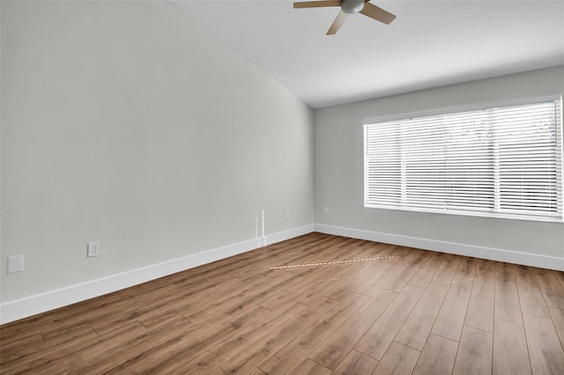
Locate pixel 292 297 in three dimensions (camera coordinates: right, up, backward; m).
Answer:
(0.09, -1.01, -2.39)

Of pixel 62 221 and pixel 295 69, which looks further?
pixel 295 69

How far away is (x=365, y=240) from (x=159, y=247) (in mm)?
3213

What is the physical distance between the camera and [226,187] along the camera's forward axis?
3576 millimetres

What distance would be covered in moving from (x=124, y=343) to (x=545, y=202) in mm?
4501

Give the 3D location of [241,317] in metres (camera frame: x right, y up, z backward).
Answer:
(-0.32, -1.02, -2.06)

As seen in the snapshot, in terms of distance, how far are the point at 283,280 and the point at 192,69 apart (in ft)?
8.75

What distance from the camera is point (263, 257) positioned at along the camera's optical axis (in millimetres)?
3586

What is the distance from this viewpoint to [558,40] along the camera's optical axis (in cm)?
266

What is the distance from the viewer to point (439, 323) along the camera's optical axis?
1963 millimetres

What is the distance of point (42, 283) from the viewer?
2133mm

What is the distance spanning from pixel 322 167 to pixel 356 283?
2754mm

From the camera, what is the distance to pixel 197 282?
275 centimetres

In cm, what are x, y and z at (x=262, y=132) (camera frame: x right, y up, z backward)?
(-31, 86, -410)

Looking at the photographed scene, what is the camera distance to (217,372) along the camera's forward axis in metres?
1.46

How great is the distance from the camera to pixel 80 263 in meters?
2.33

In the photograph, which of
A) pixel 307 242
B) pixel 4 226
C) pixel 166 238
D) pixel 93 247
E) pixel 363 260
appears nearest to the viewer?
pixel 4 226

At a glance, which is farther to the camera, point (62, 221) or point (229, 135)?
point (229, 135)

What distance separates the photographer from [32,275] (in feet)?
6.83

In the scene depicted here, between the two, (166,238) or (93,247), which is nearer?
(93,247)

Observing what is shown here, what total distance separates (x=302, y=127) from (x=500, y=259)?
140 inches

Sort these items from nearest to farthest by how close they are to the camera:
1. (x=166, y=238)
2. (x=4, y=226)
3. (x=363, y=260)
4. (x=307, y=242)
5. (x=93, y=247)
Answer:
(x=4, y=226)
(x=93, y=247)
(x=166, y=238)
(x=363, y=260)
(x=307, y=242)

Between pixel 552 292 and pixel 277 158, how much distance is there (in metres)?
3.56
